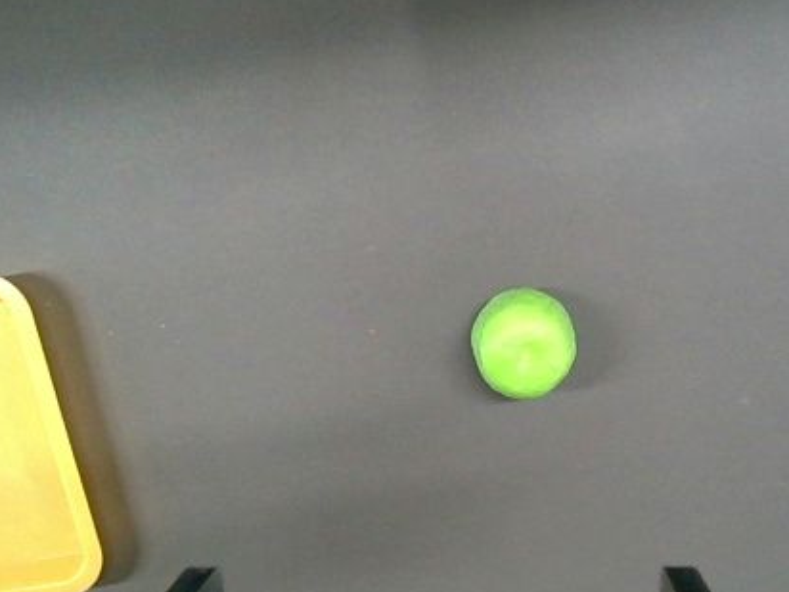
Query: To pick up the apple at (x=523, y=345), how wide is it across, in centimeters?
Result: It measures about 7.3 cm.
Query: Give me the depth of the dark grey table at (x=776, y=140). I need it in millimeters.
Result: Somewhere near 541 mm.
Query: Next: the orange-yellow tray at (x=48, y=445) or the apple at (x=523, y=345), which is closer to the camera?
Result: Closer: the apple
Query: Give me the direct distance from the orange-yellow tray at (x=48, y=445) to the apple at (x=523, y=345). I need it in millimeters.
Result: About 401 mm.
